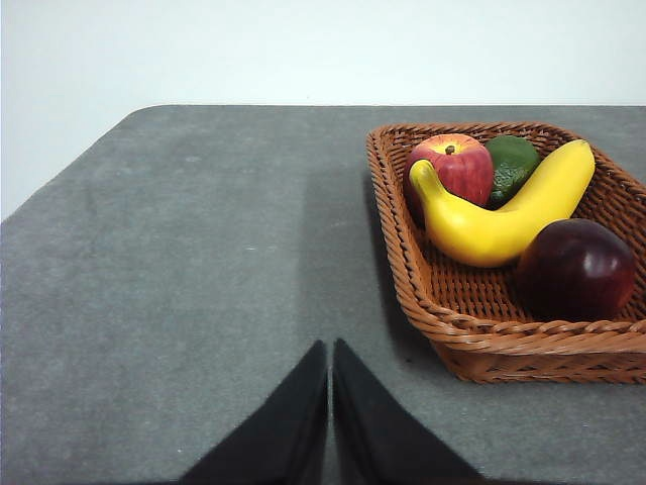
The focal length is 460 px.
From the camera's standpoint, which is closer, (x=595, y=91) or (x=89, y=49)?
(x=89, y=49)

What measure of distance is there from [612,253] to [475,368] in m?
0.098

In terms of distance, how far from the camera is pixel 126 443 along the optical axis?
0.225 meters

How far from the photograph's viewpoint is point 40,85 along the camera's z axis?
2.187 ft

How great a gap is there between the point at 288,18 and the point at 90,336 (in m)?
0.507

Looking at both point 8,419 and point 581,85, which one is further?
point 581,85

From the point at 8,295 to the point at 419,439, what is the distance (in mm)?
335

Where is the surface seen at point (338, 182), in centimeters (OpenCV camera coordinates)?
(0.8, -6.2, 46.9)

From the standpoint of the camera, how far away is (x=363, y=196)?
44.4 cm

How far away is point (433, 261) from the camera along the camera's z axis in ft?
1.107

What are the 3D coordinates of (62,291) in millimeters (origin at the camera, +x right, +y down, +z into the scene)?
(-186, 34, 319)

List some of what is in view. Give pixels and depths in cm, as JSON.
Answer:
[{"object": "banana", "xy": [500, 216], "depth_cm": 30.8}, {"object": "basket", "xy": [474, 327], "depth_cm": 21.0}, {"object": "apple", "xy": [453, 167], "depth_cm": 33.5}, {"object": "green fruit", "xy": [514, 165], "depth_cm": 37.2}, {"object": "plum", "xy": [575, 269], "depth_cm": 25.4}]

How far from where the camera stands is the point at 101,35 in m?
0.633

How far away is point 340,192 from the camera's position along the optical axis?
0.452m

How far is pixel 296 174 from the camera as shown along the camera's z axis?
48.5cm

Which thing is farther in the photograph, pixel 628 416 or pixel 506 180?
pixel 506 180

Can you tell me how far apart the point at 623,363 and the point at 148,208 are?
37.6cm

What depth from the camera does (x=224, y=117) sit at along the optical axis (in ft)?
2.114
